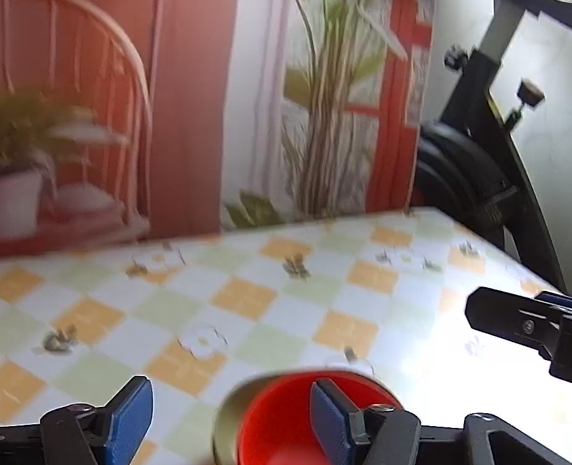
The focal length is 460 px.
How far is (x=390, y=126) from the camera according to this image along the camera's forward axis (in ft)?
2.654

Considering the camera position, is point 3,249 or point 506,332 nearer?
point 506,332

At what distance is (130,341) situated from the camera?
402 mm

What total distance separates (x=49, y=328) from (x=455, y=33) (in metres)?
1.080

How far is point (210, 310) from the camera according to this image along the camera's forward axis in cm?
45.9

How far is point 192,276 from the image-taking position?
0.503 meters

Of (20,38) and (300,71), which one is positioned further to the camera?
(300,71)

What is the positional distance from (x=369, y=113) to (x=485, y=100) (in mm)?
264

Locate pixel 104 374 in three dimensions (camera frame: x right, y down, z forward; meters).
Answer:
(-0.155, 0.121, 0.362)

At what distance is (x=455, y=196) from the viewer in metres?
0.922

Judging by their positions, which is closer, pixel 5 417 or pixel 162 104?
pixel 5 417

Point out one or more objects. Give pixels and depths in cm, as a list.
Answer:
- olive plate [222, 440]: 26.9 cm
- tabletop [237, 304]: 47.3 cm

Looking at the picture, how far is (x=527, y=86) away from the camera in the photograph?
73.9 centimetres

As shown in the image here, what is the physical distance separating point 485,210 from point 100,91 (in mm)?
708

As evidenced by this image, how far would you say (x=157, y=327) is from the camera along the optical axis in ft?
1.395

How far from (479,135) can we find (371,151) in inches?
9.78

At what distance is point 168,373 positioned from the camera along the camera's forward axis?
0.378 meters

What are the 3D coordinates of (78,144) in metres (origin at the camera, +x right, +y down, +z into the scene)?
(-0.265, -0.119, 0.549)
